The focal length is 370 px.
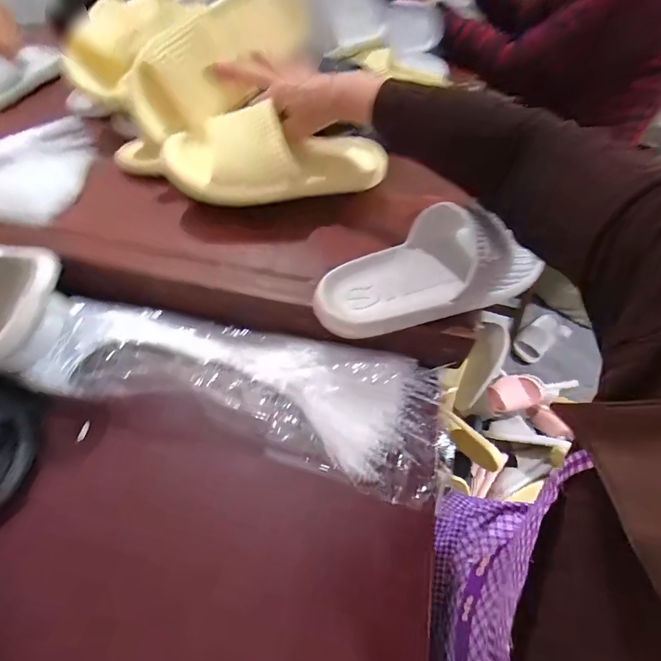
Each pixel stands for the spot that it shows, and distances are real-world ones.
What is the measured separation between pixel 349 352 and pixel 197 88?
1.222 feet

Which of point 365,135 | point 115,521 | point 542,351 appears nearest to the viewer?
point 115,521

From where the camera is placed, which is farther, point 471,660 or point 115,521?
point 115,521

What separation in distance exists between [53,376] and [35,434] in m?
0.060

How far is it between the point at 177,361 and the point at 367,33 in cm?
63.3

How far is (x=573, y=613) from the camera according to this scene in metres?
0.204

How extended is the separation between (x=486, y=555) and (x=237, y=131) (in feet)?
1.765

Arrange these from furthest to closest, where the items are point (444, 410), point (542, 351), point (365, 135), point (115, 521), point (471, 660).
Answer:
point (542, 351) → point (444, 410) → point (365, 135) → point (115, 521) → point (471, 660)

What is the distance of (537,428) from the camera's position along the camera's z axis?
109.3 centimetres

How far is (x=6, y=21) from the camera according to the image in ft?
2.067

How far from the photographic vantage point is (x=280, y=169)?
407 millimetres

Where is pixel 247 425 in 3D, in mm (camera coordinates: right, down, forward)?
(-87, 100, 383)

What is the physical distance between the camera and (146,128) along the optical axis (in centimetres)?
46.1

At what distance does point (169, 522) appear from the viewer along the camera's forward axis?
405 mm

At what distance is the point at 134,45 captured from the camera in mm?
434

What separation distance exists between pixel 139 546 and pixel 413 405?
324 mm

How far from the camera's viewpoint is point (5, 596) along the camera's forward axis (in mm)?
311

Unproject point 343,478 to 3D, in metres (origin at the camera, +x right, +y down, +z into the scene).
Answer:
(0.013, 0.143, 0.355)

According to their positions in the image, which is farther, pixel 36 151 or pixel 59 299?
pixel 36 151

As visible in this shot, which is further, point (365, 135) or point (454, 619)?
point (365, 135)

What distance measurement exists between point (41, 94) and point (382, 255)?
0.673m

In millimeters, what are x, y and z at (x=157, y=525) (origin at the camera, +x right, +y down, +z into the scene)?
(-188, 212, 399)

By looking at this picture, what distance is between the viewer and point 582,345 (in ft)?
4.407
